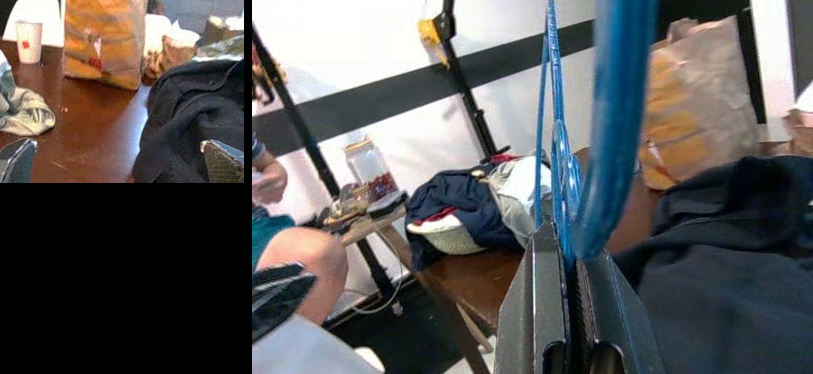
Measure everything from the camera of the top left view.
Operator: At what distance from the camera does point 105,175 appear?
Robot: 38.8 centimeters.
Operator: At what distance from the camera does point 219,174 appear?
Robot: 10.1 centimeters.
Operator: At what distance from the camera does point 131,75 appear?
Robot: 64.5 centimeters.
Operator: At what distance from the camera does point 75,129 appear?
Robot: 47.8 centimeters.
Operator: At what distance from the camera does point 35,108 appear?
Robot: 46.3 centimeters.
